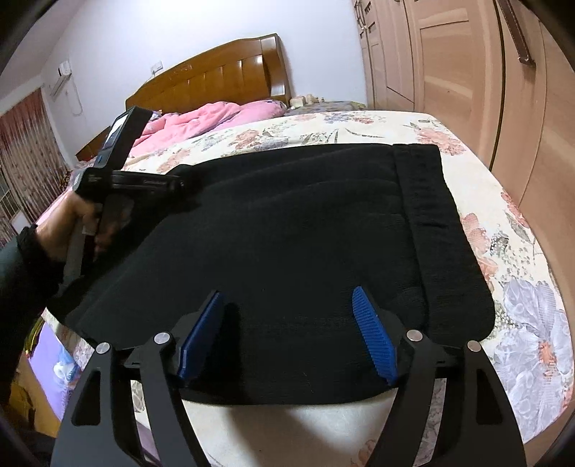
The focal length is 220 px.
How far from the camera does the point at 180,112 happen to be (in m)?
1.543

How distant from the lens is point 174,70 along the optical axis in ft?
4.489

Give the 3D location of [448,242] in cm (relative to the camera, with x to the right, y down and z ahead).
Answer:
(10.7, 0.2, 12.0)

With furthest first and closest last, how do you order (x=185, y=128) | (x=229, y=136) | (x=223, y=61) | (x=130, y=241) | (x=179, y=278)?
(x=223, y=61)
(x=185, y=128)
(x=229, y=136)
(x=130, y=241)
(x=179, y=278)

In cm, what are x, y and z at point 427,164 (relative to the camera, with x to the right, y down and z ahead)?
(13.0, -7.1, 17.1)

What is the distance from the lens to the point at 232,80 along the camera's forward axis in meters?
1.351

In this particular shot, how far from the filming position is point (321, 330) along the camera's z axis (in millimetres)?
115

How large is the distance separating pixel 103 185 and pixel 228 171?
0.491 ft

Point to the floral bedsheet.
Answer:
(521, 287)

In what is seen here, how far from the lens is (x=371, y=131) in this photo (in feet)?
1.089

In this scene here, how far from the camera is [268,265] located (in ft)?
0.497

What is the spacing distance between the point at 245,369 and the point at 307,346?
0.038m

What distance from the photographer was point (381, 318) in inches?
3.25

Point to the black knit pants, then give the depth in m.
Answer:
(287, 234), 0.164 m

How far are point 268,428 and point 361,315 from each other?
0.087 meters

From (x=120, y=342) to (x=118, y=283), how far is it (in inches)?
2.56

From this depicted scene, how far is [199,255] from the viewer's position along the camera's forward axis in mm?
170

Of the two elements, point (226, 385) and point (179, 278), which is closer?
point (226, 385)

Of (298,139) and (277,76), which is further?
(277,76)
